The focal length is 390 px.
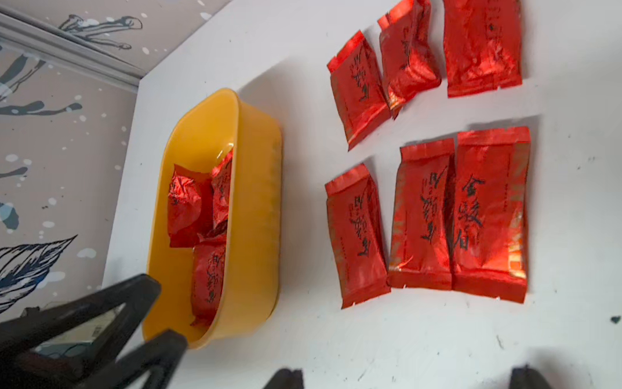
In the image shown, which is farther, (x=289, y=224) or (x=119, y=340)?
(x=289, y=224)

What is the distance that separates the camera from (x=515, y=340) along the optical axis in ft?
0.75

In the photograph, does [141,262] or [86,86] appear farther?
[86,86]

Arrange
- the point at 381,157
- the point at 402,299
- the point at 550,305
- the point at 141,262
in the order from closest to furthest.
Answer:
the point at 550,305 → the point at 402,299 → the point at 381,157 → the point at 141,262

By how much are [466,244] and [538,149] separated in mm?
77

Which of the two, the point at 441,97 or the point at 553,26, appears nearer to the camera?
the point at 553,26

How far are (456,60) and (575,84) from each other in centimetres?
8.4

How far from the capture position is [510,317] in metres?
0.23

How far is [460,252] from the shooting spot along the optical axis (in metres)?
0.26

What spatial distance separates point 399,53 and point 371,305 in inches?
7.66

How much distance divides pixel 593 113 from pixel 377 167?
0.18 meters

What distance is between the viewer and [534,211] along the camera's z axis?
0.23 meters

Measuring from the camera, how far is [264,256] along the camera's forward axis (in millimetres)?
401

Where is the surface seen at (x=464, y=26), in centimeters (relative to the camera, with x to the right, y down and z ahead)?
(11.3, -11.6, 26.5)

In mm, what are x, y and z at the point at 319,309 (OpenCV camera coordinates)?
(12, 96, 367)

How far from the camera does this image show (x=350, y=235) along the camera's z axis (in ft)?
1.11

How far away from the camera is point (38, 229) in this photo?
0.80m

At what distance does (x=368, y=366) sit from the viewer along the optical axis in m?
0.31

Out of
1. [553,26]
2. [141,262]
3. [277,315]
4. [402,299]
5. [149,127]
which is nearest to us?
[553,26]

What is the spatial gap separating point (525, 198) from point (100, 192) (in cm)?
82.5

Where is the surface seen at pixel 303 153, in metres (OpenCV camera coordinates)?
(-0.004, -0.042, 0.426)

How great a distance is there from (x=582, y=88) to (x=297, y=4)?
1.229 ft

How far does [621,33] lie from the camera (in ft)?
0.67
